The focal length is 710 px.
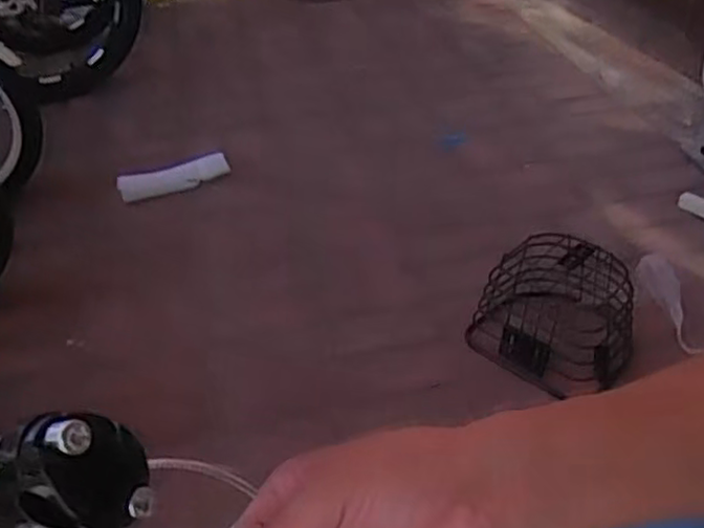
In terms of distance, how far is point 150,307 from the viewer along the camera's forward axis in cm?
124.3

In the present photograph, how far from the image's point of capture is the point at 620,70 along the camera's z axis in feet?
6.332

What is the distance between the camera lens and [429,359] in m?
1.099

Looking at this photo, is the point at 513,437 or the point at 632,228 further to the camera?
the point at 632,228

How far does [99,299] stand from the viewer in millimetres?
1238

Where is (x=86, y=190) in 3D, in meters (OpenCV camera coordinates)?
(-0.566, -0.153, 1.596)

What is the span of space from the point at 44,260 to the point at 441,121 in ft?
3.089

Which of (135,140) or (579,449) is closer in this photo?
(579,449)

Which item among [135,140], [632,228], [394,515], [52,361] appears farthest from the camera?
[135,140]

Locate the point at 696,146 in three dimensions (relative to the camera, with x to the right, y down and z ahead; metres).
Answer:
(0.766, -0.260, 1.565)

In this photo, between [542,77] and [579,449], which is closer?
[579,449]

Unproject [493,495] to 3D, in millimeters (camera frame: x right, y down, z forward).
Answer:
(56, 92, 272)

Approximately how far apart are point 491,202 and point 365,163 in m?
0.299

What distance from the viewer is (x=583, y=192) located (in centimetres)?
143.6

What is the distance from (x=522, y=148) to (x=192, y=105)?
2.793 feet

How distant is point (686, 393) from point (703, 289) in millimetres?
981

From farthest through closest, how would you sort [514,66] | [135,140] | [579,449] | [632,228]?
[514,66] → [135,140] → [632,228] → [579,449]

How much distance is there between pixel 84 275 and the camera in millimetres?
1265

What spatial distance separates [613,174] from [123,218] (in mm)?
1001

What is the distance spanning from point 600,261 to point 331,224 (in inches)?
21.24

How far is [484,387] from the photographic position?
103.7 centimetres

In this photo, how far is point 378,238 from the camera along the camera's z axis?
133.9cm

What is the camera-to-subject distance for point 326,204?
4.789 feet
